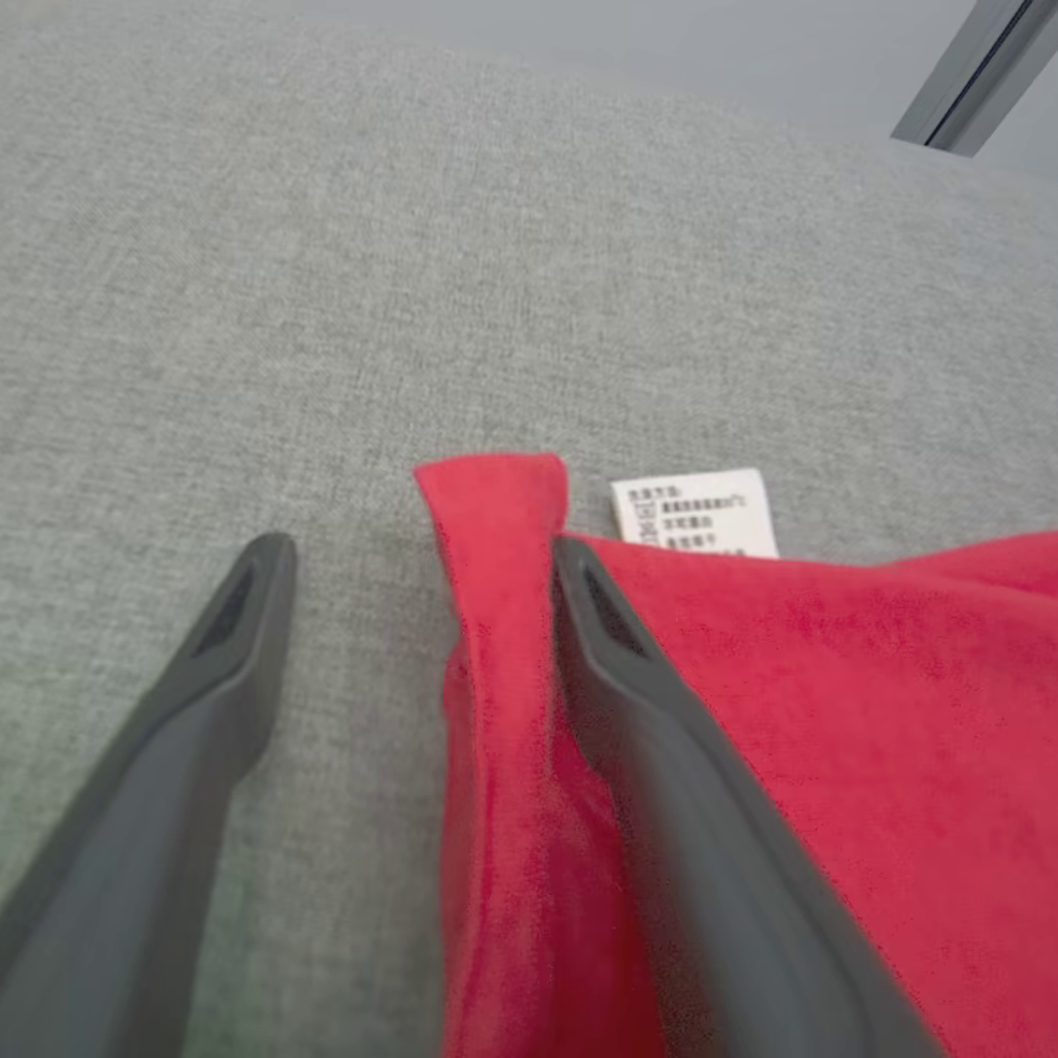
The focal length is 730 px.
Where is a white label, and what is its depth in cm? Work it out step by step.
Position in the image: (695, 512)
Edge pixels: (618, 525), (770, 511)
Span in the image = sqrt((770 - 618)**2 + (525 - 511)**2) = 153 px
True span ~ 2.7 cm
Distance = focal length * true span / span in the image = 730 * 2.7 / 153 = 12.9 cm
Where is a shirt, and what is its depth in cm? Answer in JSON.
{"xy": [972, 735], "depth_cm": 10.3}
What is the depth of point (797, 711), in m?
0.104
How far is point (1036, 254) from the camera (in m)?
0.200
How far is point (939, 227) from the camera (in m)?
0.202
